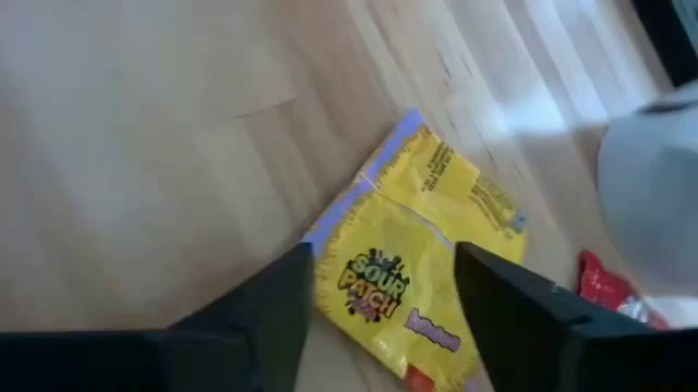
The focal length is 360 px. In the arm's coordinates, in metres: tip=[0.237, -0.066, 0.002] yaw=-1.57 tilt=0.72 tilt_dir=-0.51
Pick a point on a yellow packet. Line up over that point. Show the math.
Yellow packet: at (410, 257)
Spot straight below the gripper: (376, 258)
Gap right in the picture: about 0.013 m
Gap up in the picture: about 0.001 m
Picture right, in the arm's axes = (cos(yaw), sin(yaw)) = (cos(-1.57), sin(-1.57)) = (0.001, -1.000)
Picture up, in the arm's axes = (-sin(yaw), cos(yaw)) = (1.000, 0.001)
Move = gap right * picture right + gap up * picture up = 0.013 * (0.001, -1.000) + 0.001 * (1.000, 0.001) = (0.001, -0.013) m
New position = tip + move = (0.237, -0.066) + (0.001, -0.013) = (0.238, -0.079) m
Length of the move = sqrt(0.001^2 + (-0.013)^2) = 0.013 m
Lined up already (within 0.02 m)? 0.013 < 0.02, so yes
